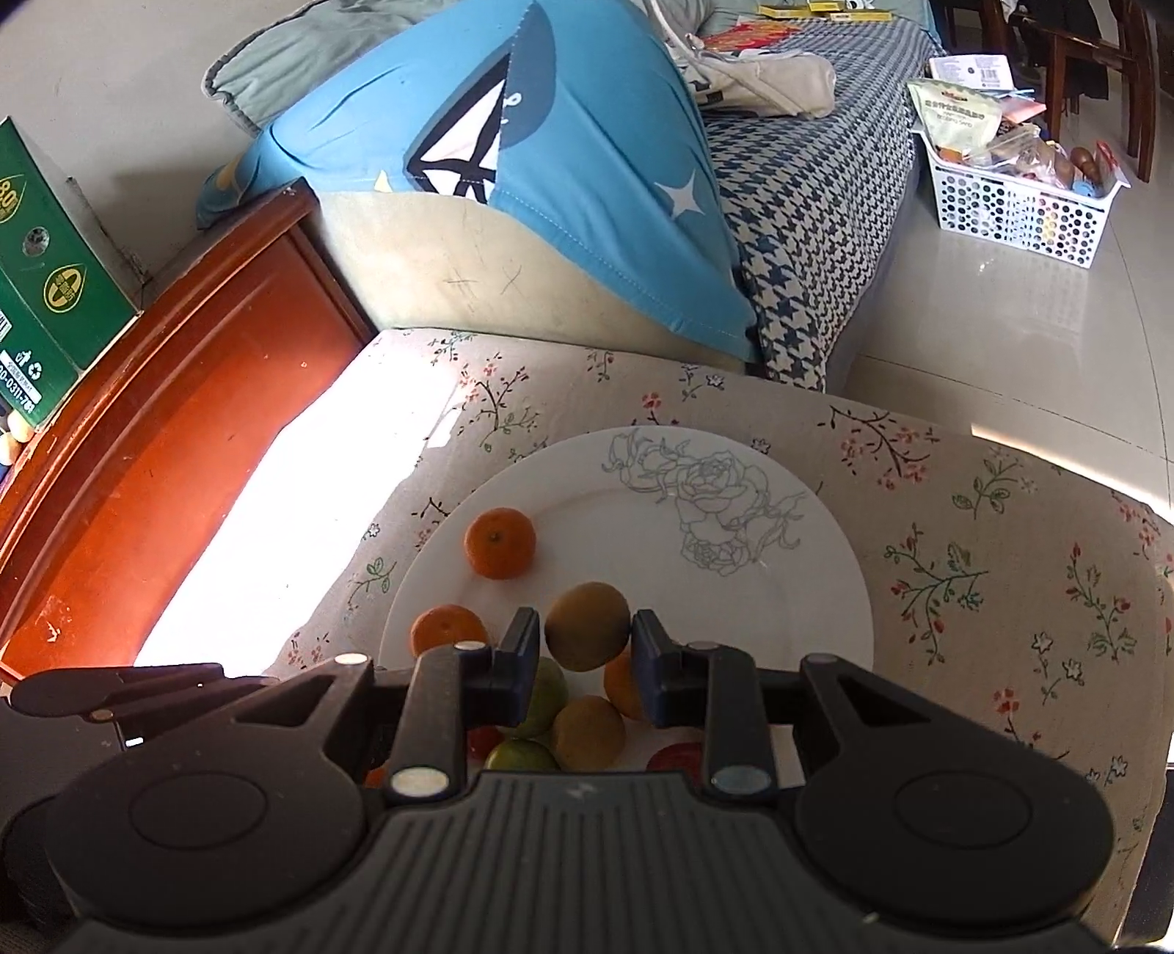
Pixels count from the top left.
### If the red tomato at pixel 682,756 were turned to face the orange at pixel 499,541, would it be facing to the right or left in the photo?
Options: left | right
left

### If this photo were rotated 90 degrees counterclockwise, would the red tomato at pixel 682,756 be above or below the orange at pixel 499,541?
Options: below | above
above

